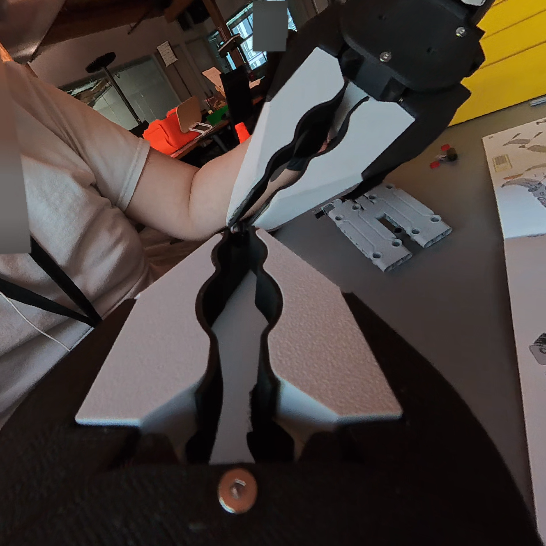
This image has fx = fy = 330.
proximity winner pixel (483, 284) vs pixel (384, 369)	pixel (384, 369)
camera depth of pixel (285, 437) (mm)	175
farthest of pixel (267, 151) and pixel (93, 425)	pixel (267, 151)
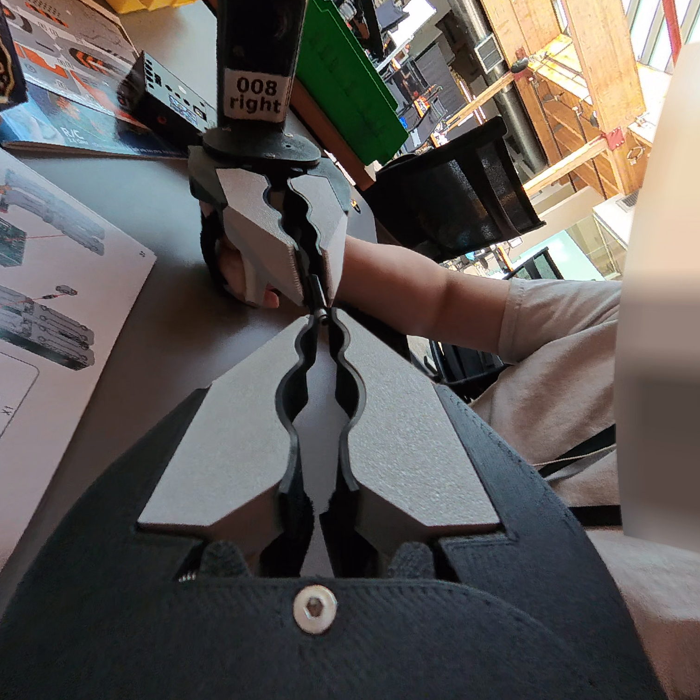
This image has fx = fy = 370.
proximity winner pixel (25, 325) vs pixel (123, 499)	pixel (123, 499)
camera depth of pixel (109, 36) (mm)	299
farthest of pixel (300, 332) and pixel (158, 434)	pixel (300, 332)
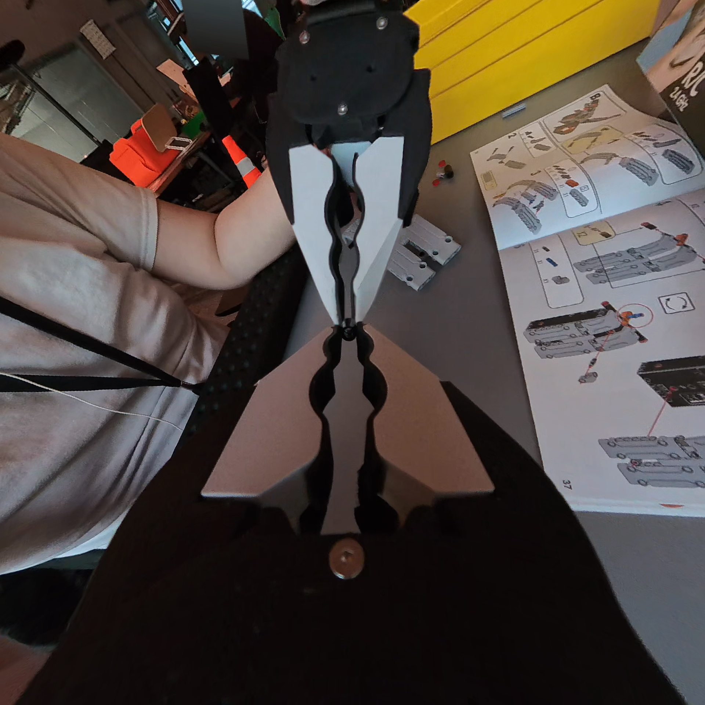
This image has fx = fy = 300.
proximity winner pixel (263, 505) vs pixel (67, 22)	pixel (263, 505)
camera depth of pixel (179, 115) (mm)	3082
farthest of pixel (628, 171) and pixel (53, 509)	pixel (53, 509)
